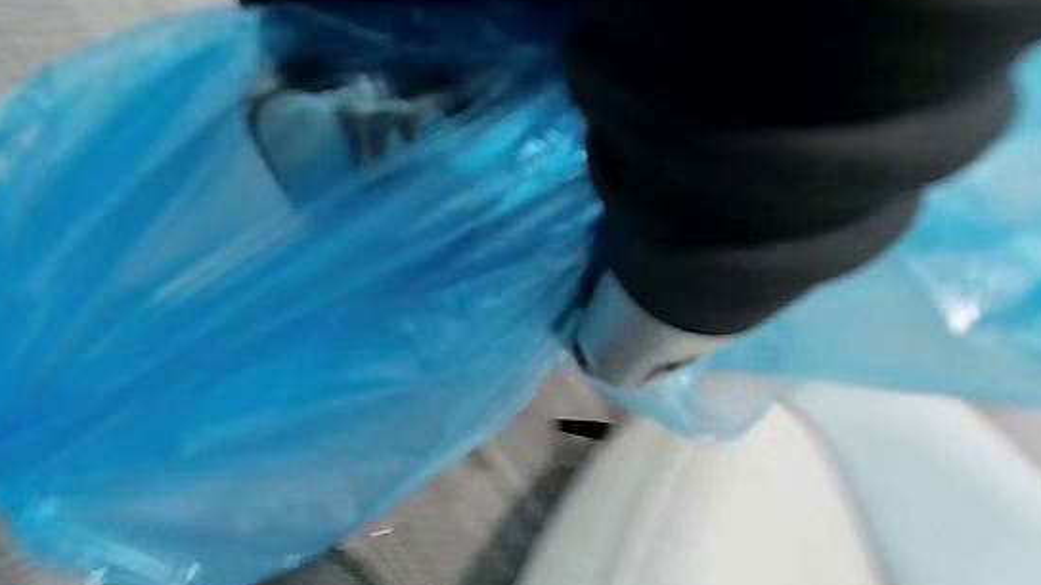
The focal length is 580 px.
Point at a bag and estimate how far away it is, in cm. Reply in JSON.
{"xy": [255, 260], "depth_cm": 10.4}
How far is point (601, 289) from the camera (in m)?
0.090
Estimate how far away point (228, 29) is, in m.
0.097
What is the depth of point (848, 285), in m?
0.126
